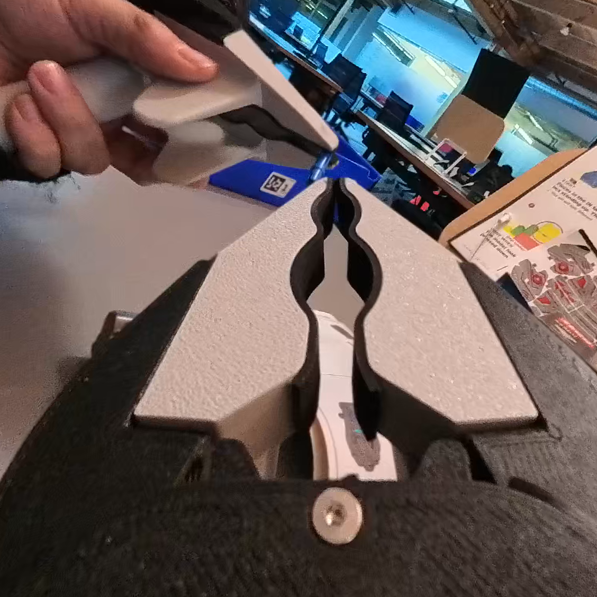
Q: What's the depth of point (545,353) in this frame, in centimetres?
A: 7.3cm.
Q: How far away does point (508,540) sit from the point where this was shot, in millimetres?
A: 52mm.
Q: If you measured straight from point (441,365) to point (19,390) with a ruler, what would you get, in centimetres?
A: 20.0cm.
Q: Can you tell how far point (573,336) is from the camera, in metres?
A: 0.380m.
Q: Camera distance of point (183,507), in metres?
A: 0.058m.
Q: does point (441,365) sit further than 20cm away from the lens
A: No.
